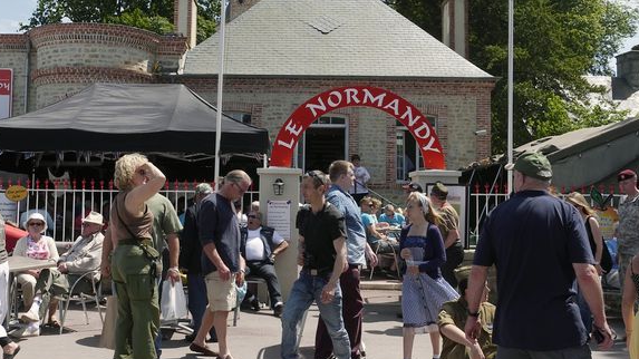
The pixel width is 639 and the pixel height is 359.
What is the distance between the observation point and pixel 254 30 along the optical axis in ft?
84.8

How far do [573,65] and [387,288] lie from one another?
22961 millimetres

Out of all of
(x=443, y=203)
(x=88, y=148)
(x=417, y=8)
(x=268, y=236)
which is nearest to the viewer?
(x=443, y=203)

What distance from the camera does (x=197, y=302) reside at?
827 centimetres

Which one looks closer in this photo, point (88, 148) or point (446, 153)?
point (88, 148)

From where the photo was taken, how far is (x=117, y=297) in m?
6.17

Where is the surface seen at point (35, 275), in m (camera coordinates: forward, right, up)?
(8.66, -3.09, -1.05)

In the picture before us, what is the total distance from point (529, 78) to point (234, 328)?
26.1 meters

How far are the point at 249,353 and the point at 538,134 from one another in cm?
2684

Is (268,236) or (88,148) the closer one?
(268,236)

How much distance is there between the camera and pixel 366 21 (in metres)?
26.7

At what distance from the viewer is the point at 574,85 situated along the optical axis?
33396 mm

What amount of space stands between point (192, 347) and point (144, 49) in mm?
17772

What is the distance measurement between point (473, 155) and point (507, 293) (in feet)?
68.7

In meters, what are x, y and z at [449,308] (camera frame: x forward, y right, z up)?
(6.18, 0.99, -0.97)

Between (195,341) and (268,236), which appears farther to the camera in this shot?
(268,236)

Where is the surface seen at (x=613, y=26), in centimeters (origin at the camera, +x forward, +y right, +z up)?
(4997, 1803, 942)

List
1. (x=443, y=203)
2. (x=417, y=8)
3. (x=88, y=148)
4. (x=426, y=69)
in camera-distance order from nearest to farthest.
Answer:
(x=443, y=203), (x=88, y=148), (x=426, y=69), (x=417, y=8)

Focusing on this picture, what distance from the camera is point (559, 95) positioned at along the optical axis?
33696 mm

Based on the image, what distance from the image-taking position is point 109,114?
14336mm

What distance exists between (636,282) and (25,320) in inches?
245

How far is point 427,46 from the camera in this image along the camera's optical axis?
84.5 ft

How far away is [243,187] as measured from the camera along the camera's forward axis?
726cm
